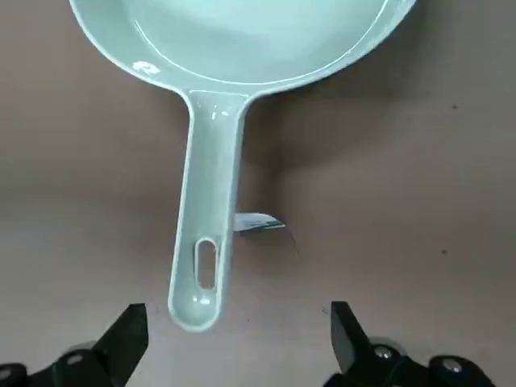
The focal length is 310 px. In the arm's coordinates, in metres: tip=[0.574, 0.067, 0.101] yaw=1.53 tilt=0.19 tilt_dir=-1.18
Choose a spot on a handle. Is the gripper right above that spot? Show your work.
Handle: at (218, 113)
Going straight down, the gripper lands at: (268, 240)
Gap right in the image ≈ -0.018 m
Gap up in the image ≈ 0.094 m
Image right, in the arm's axes = (cos(yaw), sin(yaw)) = (cos(1.53), sin(1.53)) = (0.041, 0.999)
Image up, in the arm's axes = (-sin(yaw), cos(yaw)) = (-0.999, 0.041)
Move = gap right × image right + gap up × image up = -0.018 × (0.041, 0.999) + 0.094 × (-0.999, 0.041) = (-0.095, -0.014) m
Goal = tip + move = (0.574, 0.067) + (-0.095, -0.014) = (0.479, 0.053) m
Length of the move = √((-0.095)² + (-0.014)²) = 0.096 m
Lined up (within 0.02 m)? 0.096 ≥ 0.02, so no
